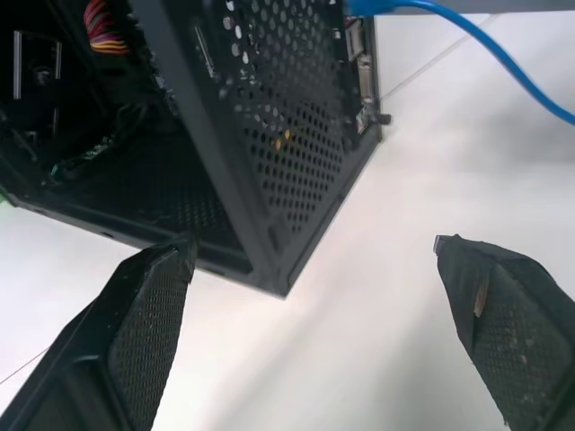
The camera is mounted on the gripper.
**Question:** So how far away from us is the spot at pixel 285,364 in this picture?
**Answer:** 0.189 m from the camera.

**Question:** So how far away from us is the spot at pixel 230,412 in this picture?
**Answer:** 0.174 m from the camera.

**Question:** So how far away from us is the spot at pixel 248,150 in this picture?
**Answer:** 0.174 m from the camera.

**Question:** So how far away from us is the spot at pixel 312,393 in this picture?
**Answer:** 0.173 m from the camera.

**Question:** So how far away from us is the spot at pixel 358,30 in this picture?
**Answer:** 0.251 m from the camera.

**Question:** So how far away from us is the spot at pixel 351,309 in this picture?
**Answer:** 0.205 m from the camera.

